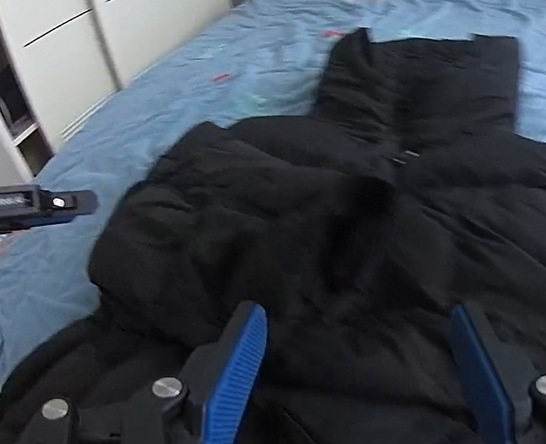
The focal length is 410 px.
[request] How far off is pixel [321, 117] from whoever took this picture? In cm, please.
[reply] 50.8 cm
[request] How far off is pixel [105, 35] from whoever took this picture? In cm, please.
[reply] 118.0 cm
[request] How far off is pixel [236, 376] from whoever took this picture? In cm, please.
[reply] 9.3 cm
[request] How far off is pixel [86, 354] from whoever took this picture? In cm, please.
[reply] 32.4 cm
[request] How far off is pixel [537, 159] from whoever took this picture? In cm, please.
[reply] 32.1 cm
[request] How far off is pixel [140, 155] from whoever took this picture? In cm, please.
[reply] 65.7 cm
